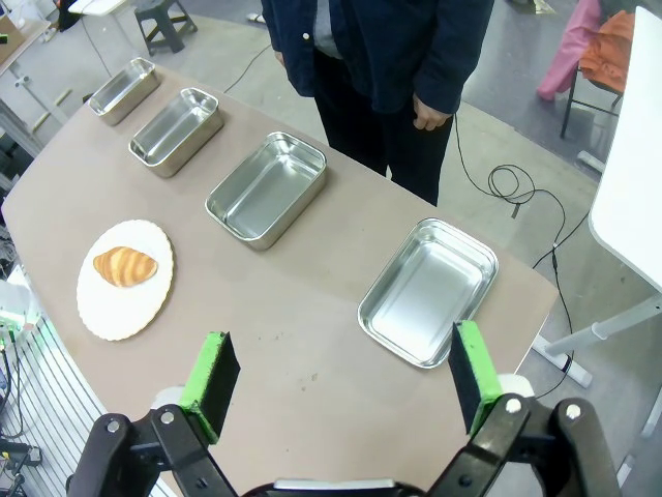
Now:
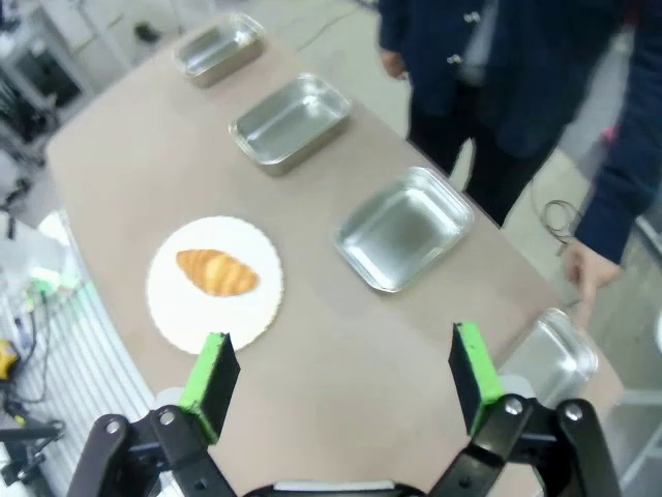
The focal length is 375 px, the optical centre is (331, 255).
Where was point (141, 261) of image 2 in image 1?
[72, 276]
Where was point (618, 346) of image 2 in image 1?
[603, 291]
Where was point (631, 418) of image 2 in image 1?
[639, 361]
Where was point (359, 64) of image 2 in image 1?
[286, 89]
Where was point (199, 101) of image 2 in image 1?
[110, 138]
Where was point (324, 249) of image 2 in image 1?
[210, 226]
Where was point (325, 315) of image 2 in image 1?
[215, 282]
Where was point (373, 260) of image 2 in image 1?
[253, 225]
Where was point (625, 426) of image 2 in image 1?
[634, 370]
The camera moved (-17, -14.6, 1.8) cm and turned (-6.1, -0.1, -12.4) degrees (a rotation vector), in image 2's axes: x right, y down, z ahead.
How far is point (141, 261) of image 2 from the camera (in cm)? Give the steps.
Same point in image 1: (72, 276)
Lens distortion: too large to triangulate
Depth ≈ 59.7 cm
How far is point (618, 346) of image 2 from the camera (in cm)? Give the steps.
Same point in image 1: (603, 291)
Lens distortion: too large to triangulate
Depth ≈ 128.3 cm
